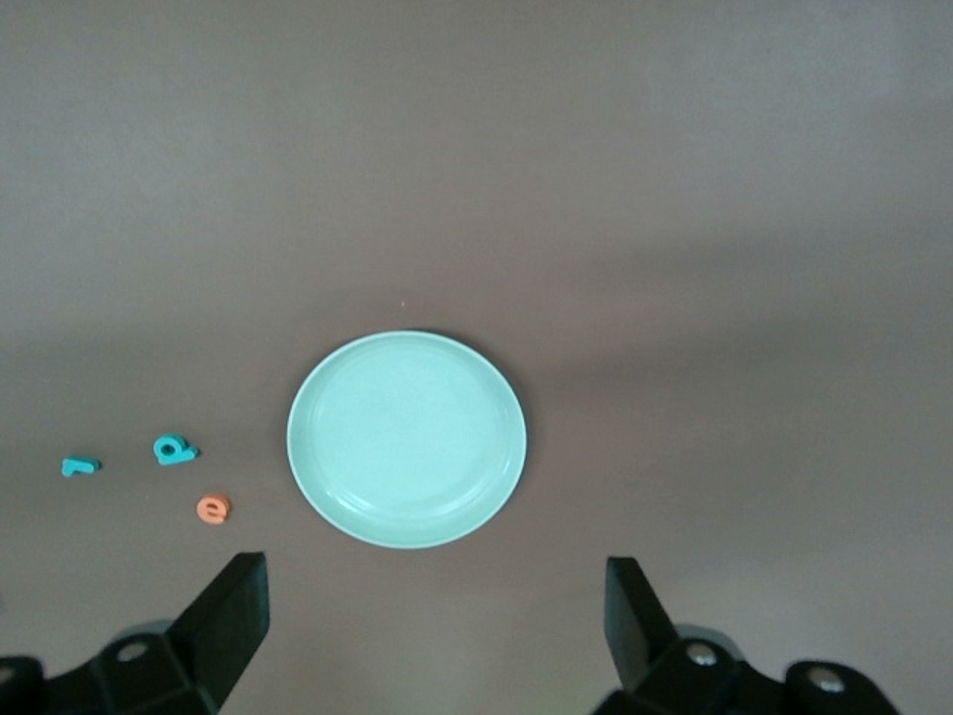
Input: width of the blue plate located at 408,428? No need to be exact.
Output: 20 centimeters
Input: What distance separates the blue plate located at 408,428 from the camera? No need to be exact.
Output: 50 centimeters
